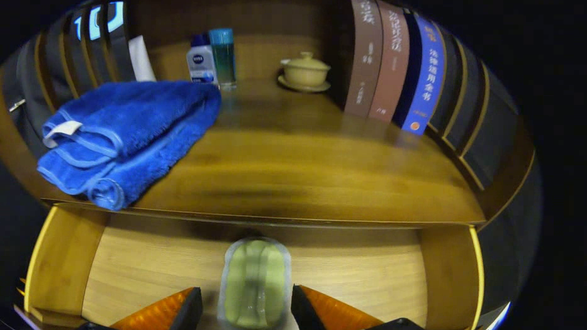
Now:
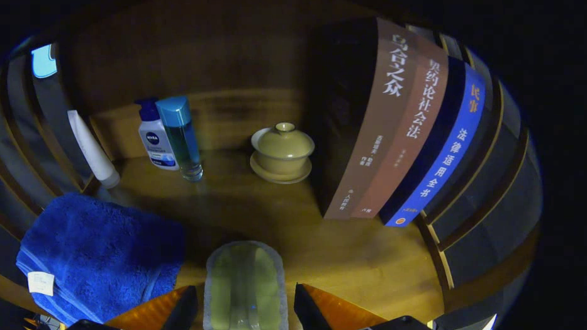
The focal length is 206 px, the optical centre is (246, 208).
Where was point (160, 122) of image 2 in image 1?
[206, 46]
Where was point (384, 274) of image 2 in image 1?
[407, 158]
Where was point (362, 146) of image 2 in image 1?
[360, 50]
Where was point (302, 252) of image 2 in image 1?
[326, 128]
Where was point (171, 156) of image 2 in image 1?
[211, 72]
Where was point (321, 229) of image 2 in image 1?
[342, 120]
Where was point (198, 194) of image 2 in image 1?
[230, 99]
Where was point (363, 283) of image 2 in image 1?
[389, 158]
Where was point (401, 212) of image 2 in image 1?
[412, 114]
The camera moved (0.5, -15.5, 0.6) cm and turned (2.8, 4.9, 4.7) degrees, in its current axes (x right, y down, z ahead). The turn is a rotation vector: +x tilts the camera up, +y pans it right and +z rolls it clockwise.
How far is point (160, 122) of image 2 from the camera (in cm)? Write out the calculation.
Same point in image 1: (206, 46)
Lens distortion: too large to triangulate
Estimated depth ~ 23.0 cm
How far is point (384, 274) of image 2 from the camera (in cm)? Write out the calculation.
Same point in image 1: (407, 158)
Lens distortion: too large to triangulate
Estimated depth ~ 18.4 cm
